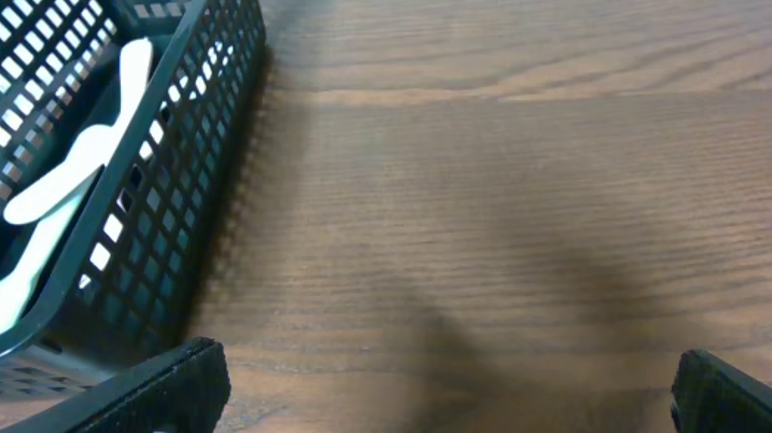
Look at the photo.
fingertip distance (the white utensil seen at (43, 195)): 27.2 centimetres.
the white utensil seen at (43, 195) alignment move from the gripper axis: 21.7 centimetres to the left, 2.9 centimetres down.
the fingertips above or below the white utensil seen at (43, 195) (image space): Below.
